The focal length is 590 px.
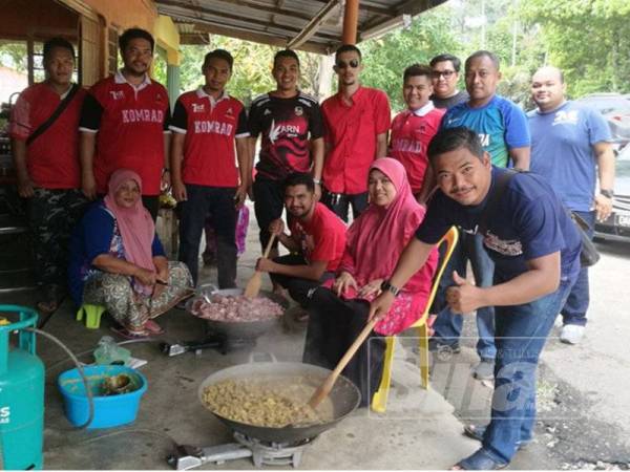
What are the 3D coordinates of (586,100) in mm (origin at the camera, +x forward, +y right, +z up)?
(13281, 6137, 3075)

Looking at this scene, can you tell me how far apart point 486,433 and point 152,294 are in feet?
8.03

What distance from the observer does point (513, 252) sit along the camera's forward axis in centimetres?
245

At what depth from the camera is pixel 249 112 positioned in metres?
4.62

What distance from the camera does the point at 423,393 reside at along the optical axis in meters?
3.38

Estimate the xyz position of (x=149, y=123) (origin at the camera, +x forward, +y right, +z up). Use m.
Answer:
(4.26, -1.20, 0.82)

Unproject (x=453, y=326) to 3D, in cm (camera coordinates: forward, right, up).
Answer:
(396, 93, -61)

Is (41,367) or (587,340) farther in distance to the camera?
(587,340)

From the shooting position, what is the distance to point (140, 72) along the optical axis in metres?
4.18

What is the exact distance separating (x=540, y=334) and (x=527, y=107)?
18404 mm

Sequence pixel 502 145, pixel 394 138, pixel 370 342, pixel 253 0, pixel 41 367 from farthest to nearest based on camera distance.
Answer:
pixel 253 0
pixel 394 138
pixel 502 145
pixel 370 342
pixel 41 367

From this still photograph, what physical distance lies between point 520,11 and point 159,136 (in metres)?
19.7

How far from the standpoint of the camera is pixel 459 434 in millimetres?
2924

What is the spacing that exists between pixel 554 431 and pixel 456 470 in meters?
0.84

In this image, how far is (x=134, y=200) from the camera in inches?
160

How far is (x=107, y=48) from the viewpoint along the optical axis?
20.8 ft

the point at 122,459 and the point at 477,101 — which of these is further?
the point at 477,101

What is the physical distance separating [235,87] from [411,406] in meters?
18.1

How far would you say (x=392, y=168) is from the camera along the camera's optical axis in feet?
10.8

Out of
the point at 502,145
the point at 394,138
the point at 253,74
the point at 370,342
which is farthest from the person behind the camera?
the point at 253,74

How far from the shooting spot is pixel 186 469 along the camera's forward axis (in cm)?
249

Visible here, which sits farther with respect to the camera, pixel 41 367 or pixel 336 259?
pixel 336 259

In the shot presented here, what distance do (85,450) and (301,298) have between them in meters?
1.83
